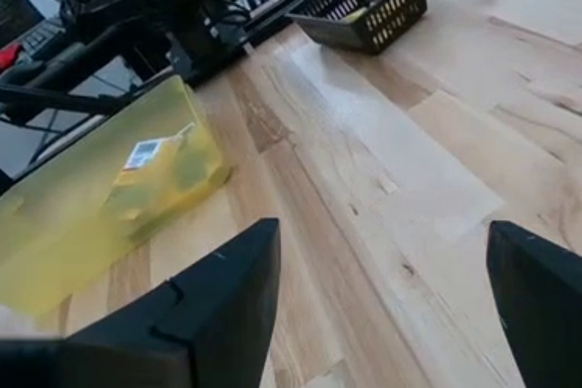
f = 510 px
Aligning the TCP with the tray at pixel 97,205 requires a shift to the left.
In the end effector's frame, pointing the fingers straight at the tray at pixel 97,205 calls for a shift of 23.0 cm to the left and 15.0 cm down.
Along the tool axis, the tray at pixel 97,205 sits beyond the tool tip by 31.6 cm.
